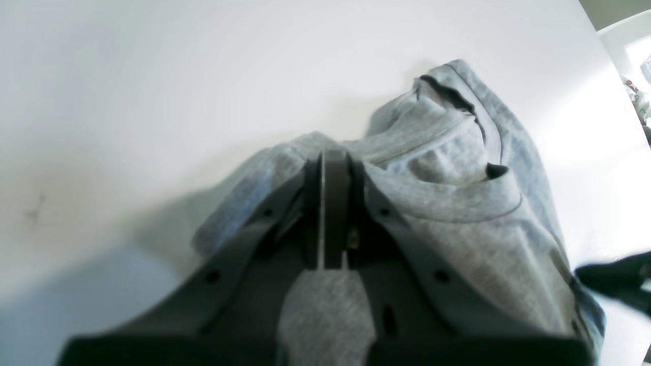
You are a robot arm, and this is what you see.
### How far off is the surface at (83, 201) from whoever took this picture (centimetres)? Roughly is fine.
11 centimetres.

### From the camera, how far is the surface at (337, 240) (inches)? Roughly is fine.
4 inches.

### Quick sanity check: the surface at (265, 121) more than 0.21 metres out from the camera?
No.

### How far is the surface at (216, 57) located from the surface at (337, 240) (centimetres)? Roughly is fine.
13 centimetres.

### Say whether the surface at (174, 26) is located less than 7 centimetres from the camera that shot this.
No.

